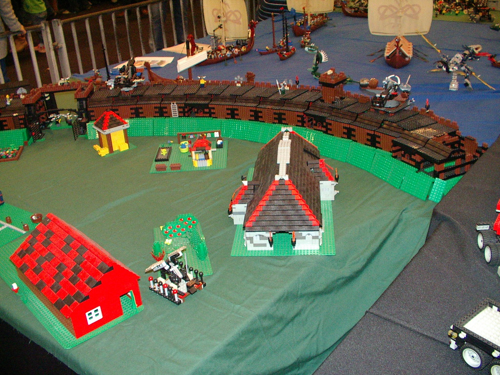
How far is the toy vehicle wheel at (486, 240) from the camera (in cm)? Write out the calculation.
Edges: (481, 230), (481, 250)
Physical size ~ 4.1 cm
Apparent size = 250 - 230 = 20 px
Focal length ~ 550 px
Depth = focal length * physical size / apparent size = 550 * 4.1 / 20 = 112.8 cm
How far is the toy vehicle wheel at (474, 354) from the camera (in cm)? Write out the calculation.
Edges: (462, 346), (489, 362)
Physical size ~ 4.8 cm
Apparent size = sqrt((489 - 462)**2 + (362 - 346)**2) = 31 px
Depth = focal length * physical size / apparent size = 550 * 4.8 / 31 = 85.2 cm
